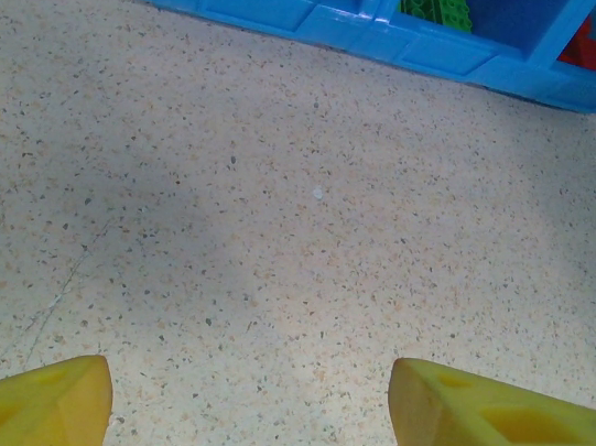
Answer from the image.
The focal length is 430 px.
**Is the blue tray at (x=528, y=3) at a distance of less than 20cm from the tips of the gripper fingers? (Y/N)**
N

